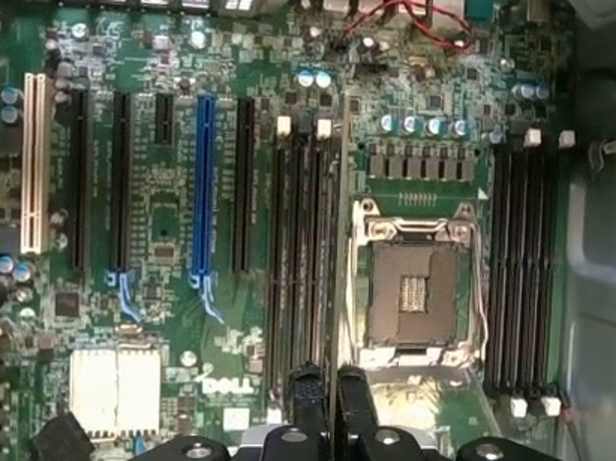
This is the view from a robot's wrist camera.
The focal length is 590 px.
Query: Report the depth value at the processor socket. In millimetres, please.
Result: Around 327 mm
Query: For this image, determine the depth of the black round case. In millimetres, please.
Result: Black round case not visible
